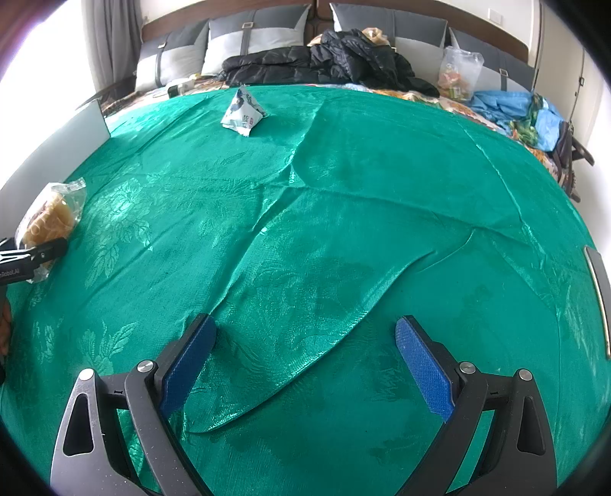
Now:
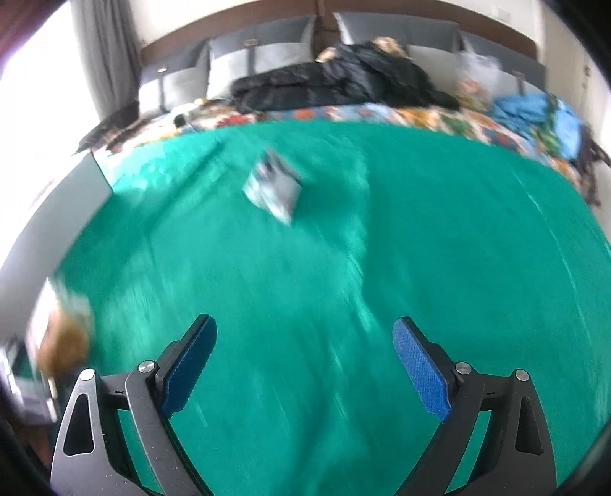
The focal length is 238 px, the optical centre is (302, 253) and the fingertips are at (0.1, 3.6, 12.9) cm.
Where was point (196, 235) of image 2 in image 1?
[178, 149]
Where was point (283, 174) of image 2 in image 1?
[250, 106]
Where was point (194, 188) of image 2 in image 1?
[182, 126]
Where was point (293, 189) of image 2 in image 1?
[258, 118]
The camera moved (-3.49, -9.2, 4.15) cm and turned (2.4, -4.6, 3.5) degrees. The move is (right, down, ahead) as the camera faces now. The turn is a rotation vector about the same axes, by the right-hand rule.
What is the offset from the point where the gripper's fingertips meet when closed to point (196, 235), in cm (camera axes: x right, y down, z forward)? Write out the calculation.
Same point in image 1: (178, 149)
Lens distortion: too large to triangulate
Depth by eye ≈ 21.9 cm
Right of the camera ≈ -10.6 cm
Down from the camera ≈ -1.7 cm
Offset = (right, down, depth) − fingertips = (-10.6, -1.7, 21.9) − (0.1, 3.6, 12.9) = (-10.7, -5.3, 9.0) cm
Would closing now pinch that exact spot? no
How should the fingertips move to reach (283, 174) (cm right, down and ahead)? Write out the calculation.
Same point in image 1: (250, 106)
Lens distortion: too large to triangulate
Depth by eye ≈ 21.9 cm
Right of the camera ≈ -1.8 cm
Down from the camera ≈ -7.5 cm
Offset = (right, down, depth) − fingertips = (-1.8, -7.5, 21.9) − (0.1, 3.6, 12.9) = (-1.9, -11.1, 9.0) cm
Would closing now pinch that exact spot? no
